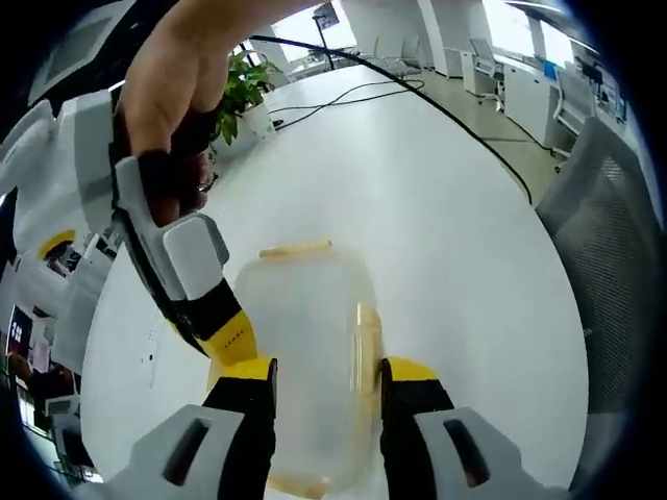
Query: Compare the depth of the potted green plant at [245, 89] and the broad white table at [459, 240]; which is closer to the camera? Answer in a sentence.
Result: When the potted green plant at [245, 89] and the broad white table at [459, 240] are compared by distance to the camera, the closer is the broad white table.
Query: how far is the potted green plant at [245, 89] from the broad white table at [459, 240] in real life
Report lengths in millimetres. A rough figure will do. Answer in a sentence.
Result: The vector from the broad white table at [459, 240] to the potted green plant at [245, 89] has a length of 575 mm.
Query: Depth comparison between the surface at [430, 331] and the surface at [338, 184]: which is farther? Answer in a sentence.
Result: In this photo, of the surface at [430, 331] and the surface at [338, 184], the more distant one is the surface at [338, 184].
Query: What is the range offset of the surface at [406, 139] behind the surface at [219, 329]? Report lengths in millimetres. A rough figure will do. Answer in a sentence.
Result: Relative to the surface at [219, 329], the surface at [406, 139] is further back by 261 mm.
Query: Depth of the surface at [221, 123] from the viewer? Report lengths in millimetres. A rough figure will do. Tell me briefly.
Result: The depth of the surface at [221, 123] is 418 mm.
Query: Tell me the distance from the viewpoint to the surface at [200, 399]. Report lengths in millimetres. A rough figure will do. Answer in a sentence.
Result: The camera sees the surface at [200, 399] at a depth of 190 mm.
